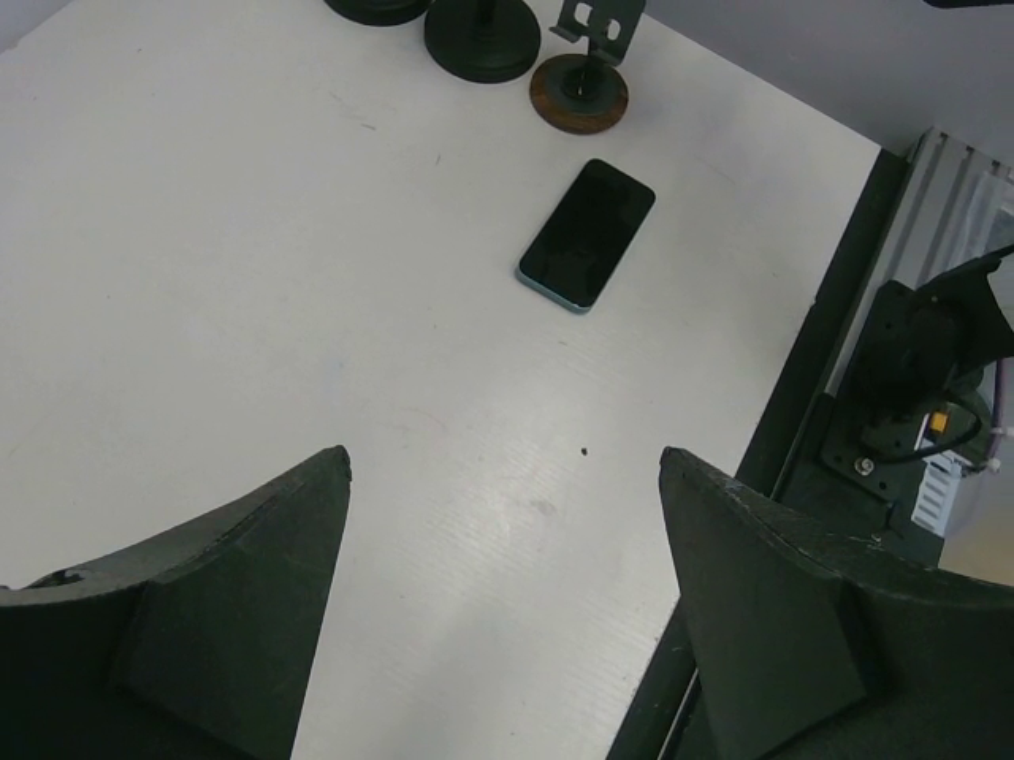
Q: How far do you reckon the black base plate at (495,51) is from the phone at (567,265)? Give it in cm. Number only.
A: 22.5
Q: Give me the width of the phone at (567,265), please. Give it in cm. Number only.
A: 7.0
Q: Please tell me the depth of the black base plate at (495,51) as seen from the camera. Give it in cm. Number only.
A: 56.9
